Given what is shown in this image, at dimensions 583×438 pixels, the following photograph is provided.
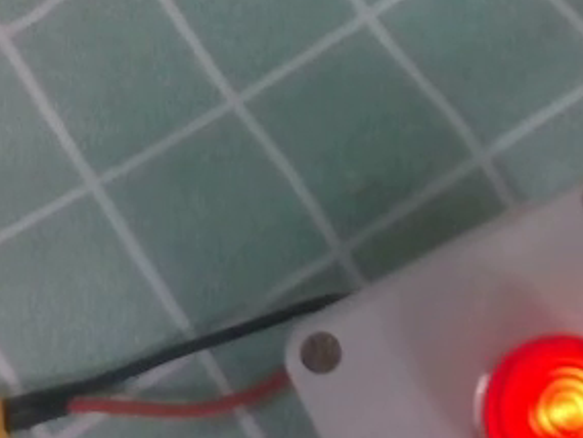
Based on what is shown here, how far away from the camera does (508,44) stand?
0.307m

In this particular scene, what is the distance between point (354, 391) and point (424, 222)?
8.1 centimetres

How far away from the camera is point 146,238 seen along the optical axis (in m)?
0.298

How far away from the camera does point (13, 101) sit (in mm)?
310

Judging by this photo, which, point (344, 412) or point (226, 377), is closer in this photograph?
point (344, 412)

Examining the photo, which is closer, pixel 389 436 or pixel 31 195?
pixel 389 436

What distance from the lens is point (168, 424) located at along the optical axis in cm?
28.7

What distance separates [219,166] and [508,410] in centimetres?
12.1

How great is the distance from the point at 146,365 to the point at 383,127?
0.266 ft

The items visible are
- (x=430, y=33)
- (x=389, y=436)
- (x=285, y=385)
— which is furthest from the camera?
(x=430, y=33)

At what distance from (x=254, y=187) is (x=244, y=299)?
1.10 inches

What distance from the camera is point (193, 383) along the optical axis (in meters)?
0.289

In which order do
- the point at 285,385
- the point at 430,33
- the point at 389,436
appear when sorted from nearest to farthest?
the point at 389,436 < the point at 285,385 < the point at 430,33

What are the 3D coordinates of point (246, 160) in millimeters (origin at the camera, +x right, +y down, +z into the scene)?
(-11, -14, 303)

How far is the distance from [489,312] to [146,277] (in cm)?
10.0

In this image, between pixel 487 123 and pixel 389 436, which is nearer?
pixel 389 436

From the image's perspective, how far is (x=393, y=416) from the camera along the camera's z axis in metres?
0.221

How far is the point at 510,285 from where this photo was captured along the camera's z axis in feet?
0.742

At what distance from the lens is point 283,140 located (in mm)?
303

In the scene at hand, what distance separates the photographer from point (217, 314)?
29.2 cm

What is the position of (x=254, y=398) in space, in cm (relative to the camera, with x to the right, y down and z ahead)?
(-0.8, 4.1, 28.6)

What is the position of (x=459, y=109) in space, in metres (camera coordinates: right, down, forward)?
(0.041, -0.027, 0.303)

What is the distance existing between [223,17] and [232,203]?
5.0cm
